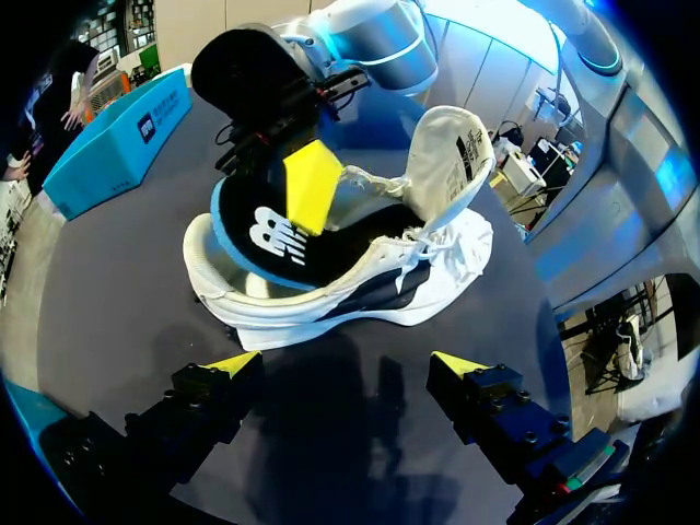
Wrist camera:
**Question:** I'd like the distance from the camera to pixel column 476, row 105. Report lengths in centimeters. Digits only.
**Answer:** 167.8

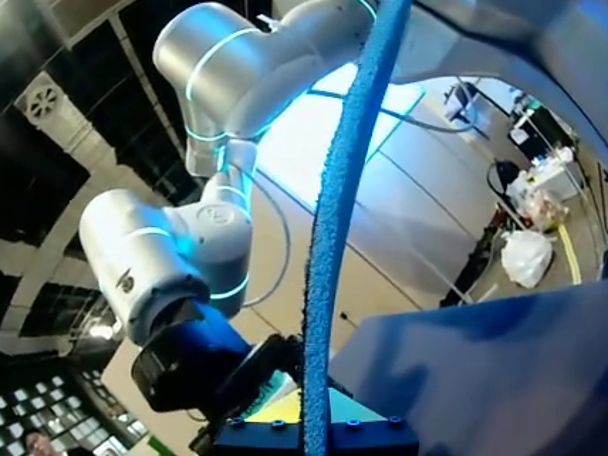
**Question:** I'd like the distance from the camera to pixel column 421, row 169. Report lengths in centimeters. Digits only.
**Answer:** 234.3

